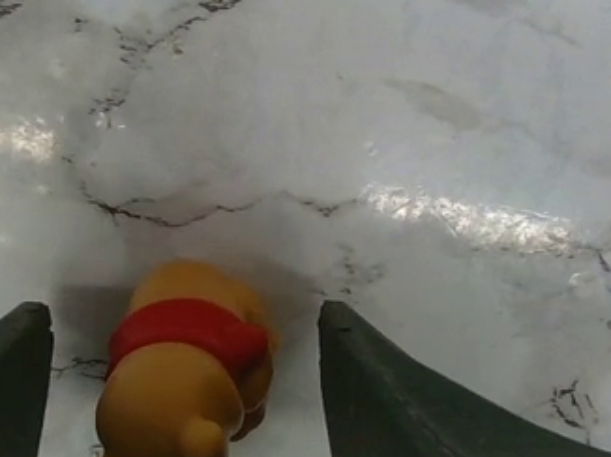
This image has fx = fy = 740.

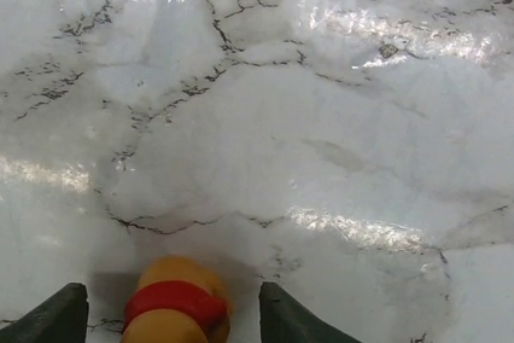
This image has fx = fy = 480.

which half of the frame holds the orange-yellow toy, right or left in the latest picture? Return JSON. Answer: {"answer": "left"}
